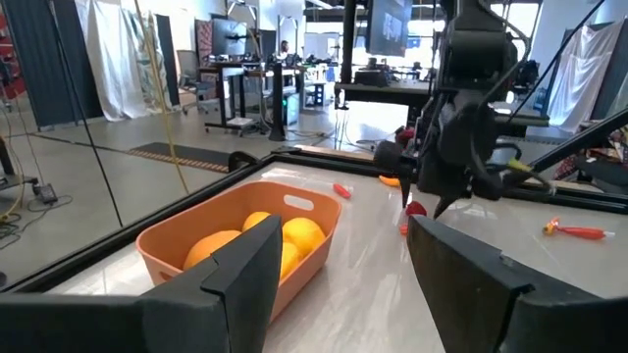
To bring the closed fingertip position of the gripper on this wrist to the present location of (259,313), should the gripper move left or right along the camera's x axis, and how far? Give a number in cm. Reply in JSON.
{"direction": "left", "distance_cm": 2.5}

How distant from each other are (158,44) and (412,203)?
212.85 inches

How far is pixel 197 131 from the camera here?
4.698 metres

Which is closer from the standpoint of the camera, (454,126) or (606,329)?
(606,329)

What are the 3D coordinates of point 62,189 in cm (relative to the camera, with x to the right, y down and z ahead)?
(-213.6, 8.8, 264.0)

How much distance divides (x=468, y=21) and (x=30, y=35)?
549.3 centimetres

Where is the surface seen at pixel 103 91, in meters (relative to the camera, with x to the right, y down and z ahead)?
(-3.278, -1.349, 4.843)

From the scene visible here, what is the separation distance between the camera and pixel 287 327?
0.308 m

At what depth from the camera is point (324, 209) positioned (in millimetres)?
408

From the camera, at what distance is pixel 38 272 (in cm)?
34.7

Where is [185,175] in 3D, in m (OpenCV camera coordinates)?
(-1.260, -0.041, 3.059)

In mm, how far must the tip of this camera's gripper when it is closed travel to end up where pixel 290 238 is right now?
280

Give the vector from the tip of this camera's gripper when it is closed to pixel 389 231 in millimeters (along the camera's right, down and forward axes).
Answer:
(100, 61, 375)

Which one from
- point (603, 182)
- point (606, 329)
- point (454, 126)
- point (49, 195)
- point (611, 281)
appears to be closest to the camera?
point (606, 329)

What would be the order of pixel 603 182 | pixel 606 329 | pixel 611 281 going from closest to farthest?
pixel 606 329
pixel 611 281
pixel 603 182

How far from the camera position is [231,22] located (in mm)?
4252

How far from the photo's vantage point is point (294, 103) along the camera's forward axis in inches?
203.89

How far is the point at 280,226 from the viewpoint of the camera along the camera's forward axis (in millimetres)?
101

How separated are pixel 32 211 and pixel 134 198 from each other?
2.145ft

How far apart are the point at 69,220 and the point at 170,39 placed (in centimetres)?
367.9

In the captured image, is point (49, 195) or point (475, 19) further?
point (49, 195)

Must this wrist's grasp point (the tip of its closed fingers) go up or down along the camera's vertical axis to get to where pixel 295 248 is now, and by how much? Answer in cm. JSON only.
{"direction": "down", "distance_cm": 5.8}

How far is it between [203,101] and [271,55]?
2015mm

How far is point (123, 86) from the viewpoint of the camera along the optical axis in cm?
501.8

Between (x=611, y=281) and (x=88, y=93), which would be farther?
(x=88, y=93)

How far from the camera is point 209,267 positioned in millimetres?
69

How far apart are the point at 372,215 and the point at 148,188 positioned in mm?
2676
